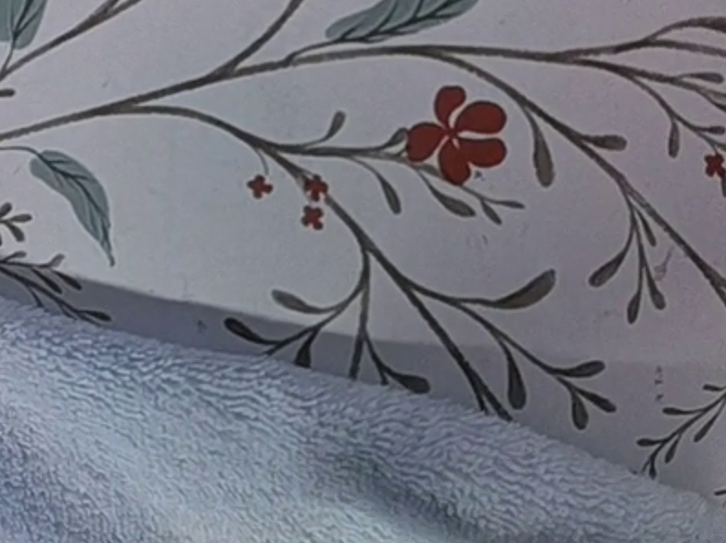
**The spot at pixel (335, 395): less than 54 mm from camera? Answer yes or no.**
No.

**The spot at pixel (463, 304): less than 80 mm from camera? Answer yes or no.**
No.

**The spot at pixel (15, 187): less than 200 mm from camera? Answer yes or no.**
Yes.

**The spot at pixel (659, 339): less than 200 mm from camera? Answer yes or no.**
Yes.

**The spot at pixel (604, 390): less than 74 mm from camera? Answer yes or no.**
No.

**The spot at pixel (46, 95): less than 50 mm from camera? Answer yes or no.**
No.

